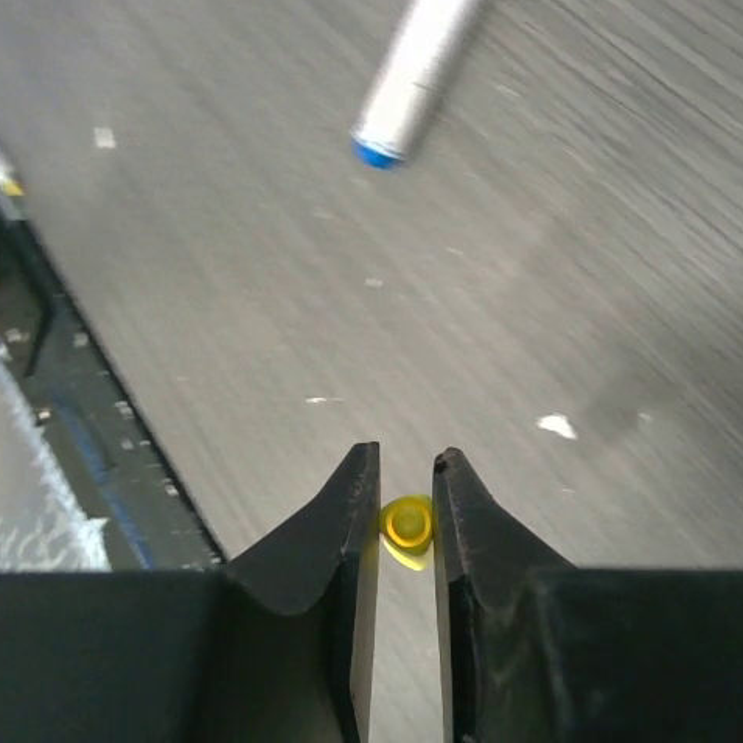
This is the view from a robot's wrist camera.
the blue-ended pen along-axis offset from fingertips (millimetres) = 108
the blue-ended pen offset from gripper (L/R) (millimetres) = 3 to the left
